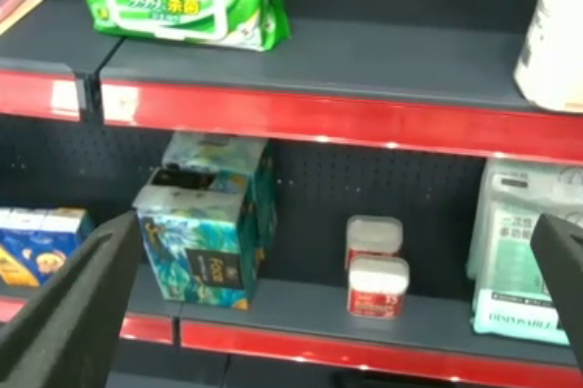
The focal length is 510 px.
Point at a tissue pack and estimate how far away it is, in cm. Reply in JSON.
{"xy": [27, 240], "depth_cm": 67.6}
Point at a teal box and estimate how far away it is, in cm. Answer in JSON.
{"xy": [194, 206], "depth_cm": 62.2}
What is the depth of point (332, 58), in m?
0.472
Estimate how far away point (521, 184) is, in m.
0.747
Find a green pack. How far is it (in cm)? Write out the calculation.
Position in the image: (197, 2)
Endpoints: (89, 7), (282, 7)
Span in the image = 282 - 89 = 193 px
Physical span ~ 17.9 cm
Distance from the camera = focal length * physical span / span in the image = 510 * 17.9 / 193 = 47.3 cm
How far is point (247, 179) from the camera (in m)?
0.667
